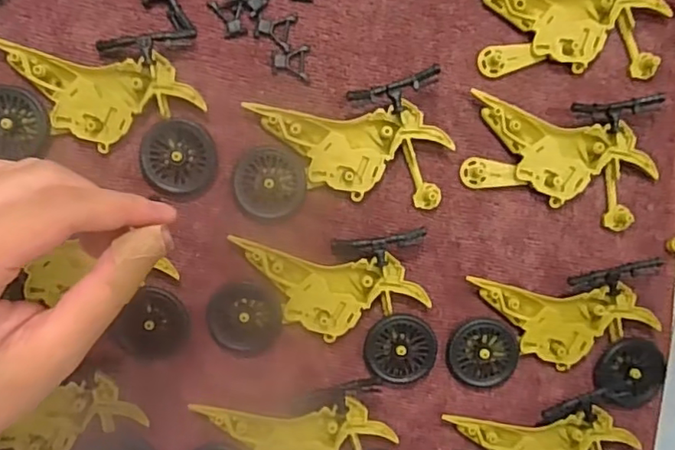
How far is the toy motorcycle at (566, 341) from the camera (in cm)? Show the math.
Opposite edges: (468, 276), (643, 275)
Actual span ≈ 9.5 cm
Span in pixels = √((643 - 468)² + (276 - 275)²) = 175 px
Focal length ≈ 580 px
Depth = focal length · actual span / span in pixels = 580 · 9.5 / 175 = 31.5 cm
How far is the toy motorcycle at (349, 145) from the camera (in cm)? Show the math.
Opposite edges: (246, 110), (449, 135)
Actual span ≈ 10.6 cm
Span in pixels = √((449 - 246)² + (135 - 110)²) = 205 px
Depth = focal length · actual span / span in pixels = 580 · 10.6 / 205 = 30.0 cm
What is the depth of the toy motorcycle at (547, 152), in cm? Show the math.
Opposite edges: (472, 89), (630, 227)
Actual span ≈ 11.2 cm
Span in pixels = √((630 - 472)² + (227 - 89)²) = 210 px
Depth = focal length · actual span / span in pixels = 580 · 11.2 / 210 = 30.9 cm
